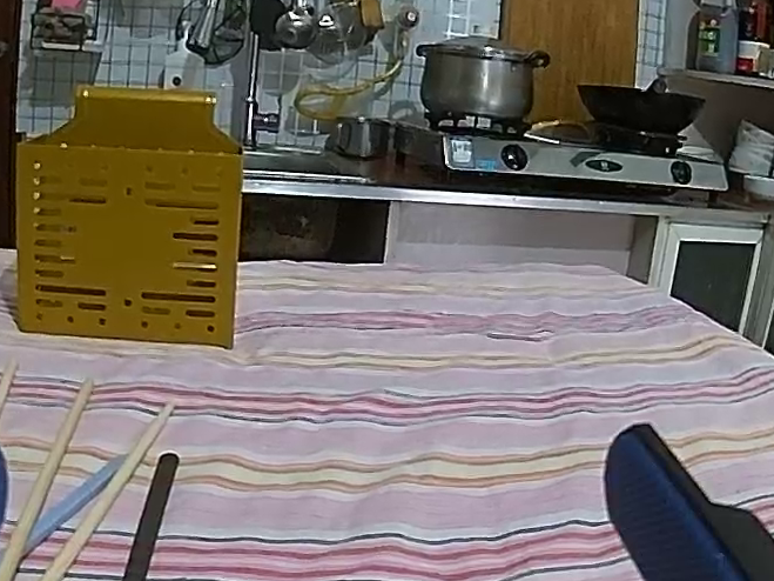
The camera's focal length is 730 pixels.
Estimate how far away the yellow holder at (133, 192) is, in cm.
49.3
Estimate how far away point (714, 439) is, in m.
0.349
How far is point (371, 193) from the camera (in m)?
1.250
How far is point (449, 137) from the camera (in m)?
1.357
